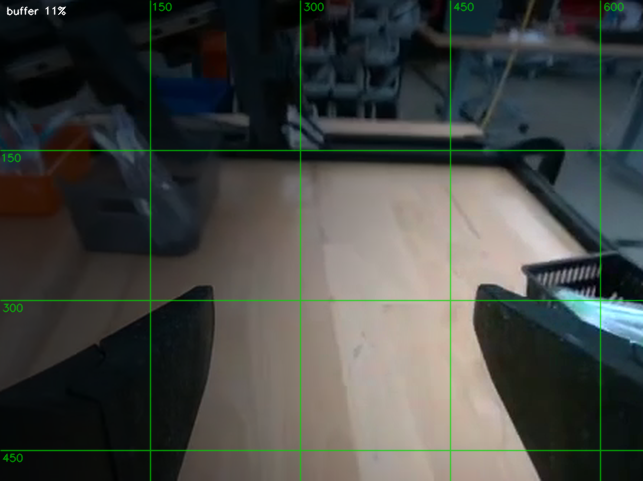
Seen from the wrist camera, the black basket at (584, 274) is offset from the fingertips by 24.8 cm right.
